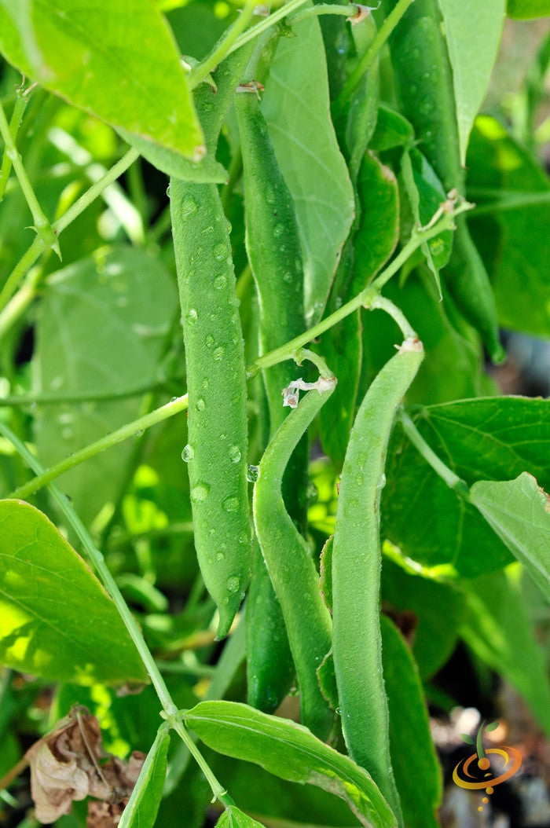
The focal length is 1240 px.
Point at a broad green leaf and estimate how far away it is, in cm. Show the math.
Pixel: (309, 155)
Endpoints: (296, 27), (319, 317)
Size in pixels = √((319 − 296)² + (317 − 27)²) = 291 px
Physical size ≈ 6.9 cm
Distance = focal length × physical size / size in pixels = 1240 × 6.9 / 291 = 29.4 cm
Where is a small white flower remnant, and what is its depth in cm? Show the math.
Pixel: (305, 386)
Endpoints: (283, 397), (335, 379)
Size in pixels = √((335 − 283)² + (397 − 379)²) = 55 px
Physical size ≈ 1.2 cm
Distance = focal length × physical size / size in pixels = 1240 × 1.2 / 55 = 27.1 cm
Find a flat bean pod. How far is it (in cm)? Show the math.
Pixel: (276, 327)
Endpoints: (256, 96), (273, 708)
Size in pixels = √((273 − 256)² + (708 − 96)²) = 612 px
Physical size ≈ 14.3 cm
Distance = focal length × physical size / size in pixels = 1240 × 14.3 / 612 = 29.0 cm
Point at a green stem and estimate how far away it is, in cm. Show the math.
Pixel: (361, 296)
Endpoints: (248, 378), (469, 205)
Size in pixels = √((469 − 248)² + (378 − 205)²) = 281 px
Physical size ≈ 5.9 cm
Distance = focal length × physical size / size in pixels = 1240 × 5.9 / 281 = 26.0 cm
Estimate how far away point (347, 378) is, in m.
0.300
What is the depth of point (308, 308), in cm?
29.4
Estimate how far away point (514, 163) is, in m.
0.424
